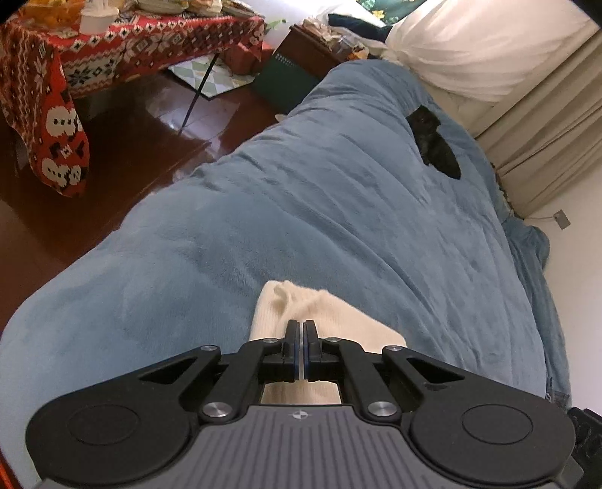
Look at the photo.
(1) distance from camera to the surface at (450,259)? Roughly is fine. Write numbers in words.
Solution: fifty-two centimetres
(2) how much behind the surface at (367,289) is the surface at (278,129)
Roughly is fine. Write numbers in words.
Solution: eighteen centimetres
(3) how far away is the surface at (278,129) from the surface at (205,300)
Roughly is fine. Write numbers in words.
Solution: thirty-nine centimetres
